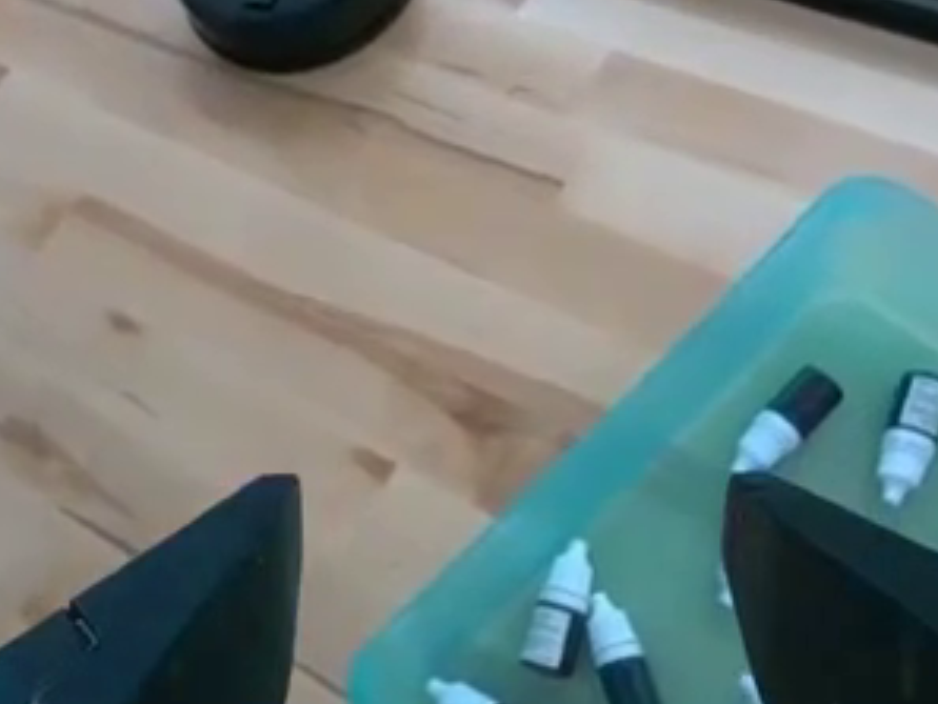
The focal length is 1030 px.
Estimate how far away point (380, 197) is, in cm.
47.7
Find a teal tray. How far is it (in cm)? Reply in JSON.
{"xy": [879, 295], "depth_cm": 40.0}
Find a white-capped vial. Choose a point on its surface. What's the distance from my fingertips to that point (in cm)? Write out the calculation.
Where the fingertips would meet: pixel (536, 529), depth ≈ 10.9 cm
White-capped vial: pixel (557, 617), depth ≈ 37.2 cm
Forward = object depth − fingertip depth = 37.2 − 10.9 = 26.3 cm
Right of the fingertips ≈ 3.3 cm
Down from the fingertips ≈ 7.7 cm
Total distance = √(forward² + right² + down²) = √(26.3² + 3.3² + 7.7²) = 27.6 cm
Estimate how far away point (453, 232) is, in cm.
46.1
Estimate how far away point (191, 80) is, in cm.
53.3
